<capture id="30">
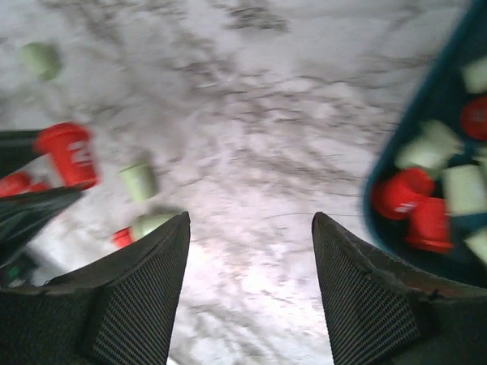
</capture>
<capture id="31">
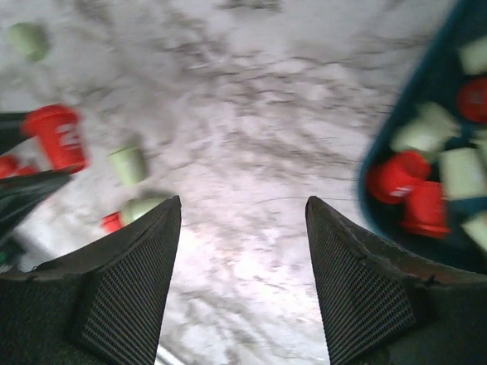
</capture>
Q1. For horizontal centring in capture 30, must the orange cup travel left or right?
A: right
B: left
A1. A

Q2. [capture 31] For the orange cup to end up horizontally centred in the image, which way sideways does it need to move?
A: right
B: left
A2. A

